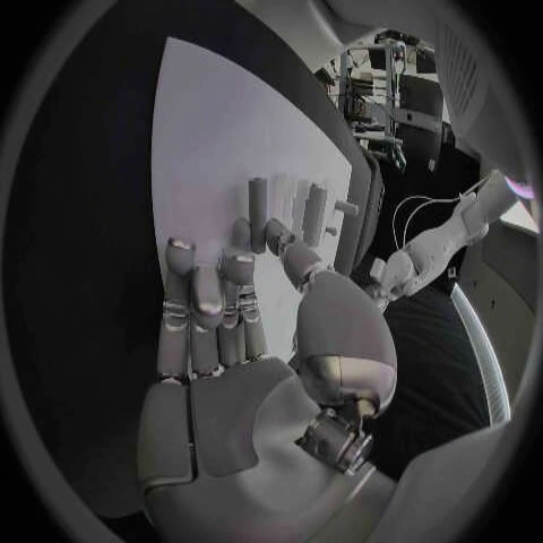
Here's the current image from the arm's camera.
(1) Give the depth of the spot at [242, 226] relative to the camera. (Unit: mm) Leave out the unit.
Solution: 125
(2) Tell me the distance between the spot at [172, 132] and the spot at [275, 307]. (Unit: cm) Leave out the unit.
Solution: 18.5
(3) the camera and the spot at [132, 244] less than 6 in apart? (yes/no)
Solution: Yes
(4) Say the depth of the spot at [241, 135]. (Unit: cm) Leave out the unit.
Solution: 10.0
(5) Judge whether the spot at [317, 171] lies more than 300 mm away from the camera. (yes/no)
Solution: No
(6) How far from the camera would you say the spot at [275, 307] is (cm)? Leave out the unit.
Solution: 20.2
